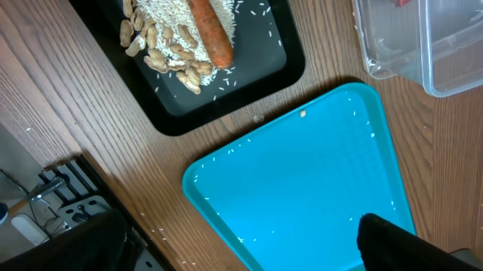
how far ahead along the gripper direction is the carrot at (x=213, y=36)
Approx. 19.9 cm.
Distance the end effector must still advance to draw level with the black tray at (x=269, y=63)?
Approx. 23.7 cm.
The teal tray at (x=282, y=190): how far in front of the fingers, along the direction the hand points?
Approx. 24.2 cm.
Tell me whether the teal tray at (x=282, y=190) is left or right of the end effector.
Right.
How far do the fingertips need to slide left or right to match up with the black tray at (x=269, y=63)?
Right by 3.3 cm.
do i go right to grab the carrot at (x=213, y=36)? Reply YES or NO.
NO.
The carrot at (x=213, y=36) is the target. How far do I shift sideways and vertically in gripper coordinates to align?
Left by 2.9 cm, up by 5.4 cm.
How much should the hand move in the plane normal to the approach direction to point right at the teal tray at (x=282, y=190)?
Right by 6.5 cm, down by 17.8 cm.
